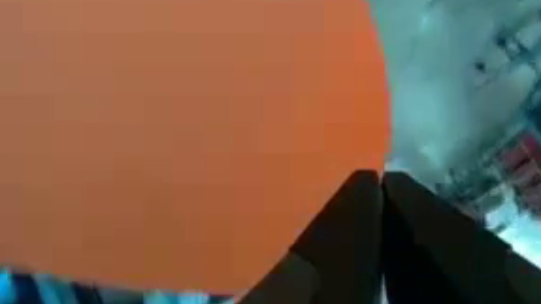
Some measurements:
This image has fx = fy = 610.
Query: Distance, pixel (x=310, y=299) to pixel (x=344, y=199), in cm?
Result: The distance from pixel (x=310, y=299) to pixel (x=344, y=199) is 3 cm.
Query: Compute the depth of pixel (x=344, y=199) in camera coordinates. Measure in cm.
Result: Pixel (x=344, y=199) is at a depth of 9 cm.
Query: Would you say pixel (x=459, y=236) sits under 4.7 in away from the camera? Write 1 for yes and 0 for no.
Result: 1
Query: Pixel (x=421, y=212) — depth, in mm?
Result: In camera coordinates, pixel (x=421, y=212) has a depth of 87 mm.
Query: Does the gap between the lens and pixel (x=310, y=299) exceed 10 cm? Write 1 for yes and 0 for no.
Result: 0
